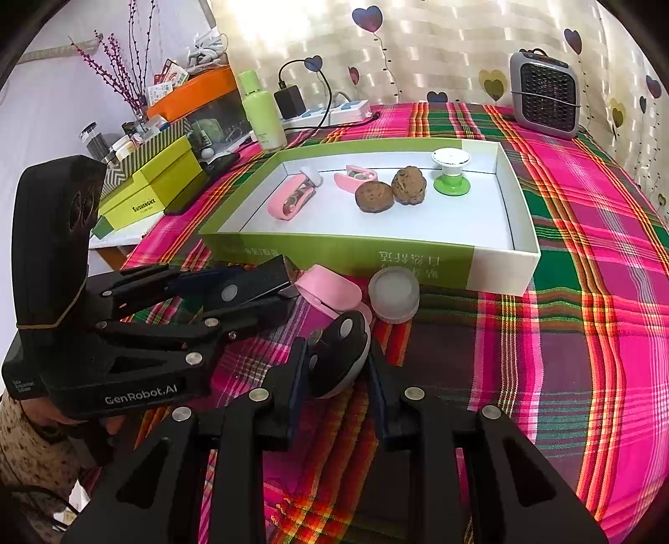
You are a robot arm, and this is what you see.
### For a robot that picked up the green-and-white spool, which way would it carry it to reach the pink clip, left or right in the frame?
left

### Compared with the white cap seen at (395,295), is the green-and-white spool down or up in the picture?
up

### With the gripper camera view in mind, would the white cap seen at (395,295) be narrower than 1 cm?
no

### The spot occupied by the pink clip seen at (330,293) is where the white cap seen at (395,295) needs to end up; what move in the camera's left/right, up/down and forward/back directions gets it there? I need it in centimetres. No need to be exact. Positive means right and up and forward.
(-3, 0, 1)

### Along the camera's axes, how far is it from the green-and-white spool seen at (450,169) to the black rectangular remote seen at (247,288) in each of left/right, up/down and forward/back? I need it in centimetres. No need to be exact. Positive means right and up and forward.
(-15, -9, -2)

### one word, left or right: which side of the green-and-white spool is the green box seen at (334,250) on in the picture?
left

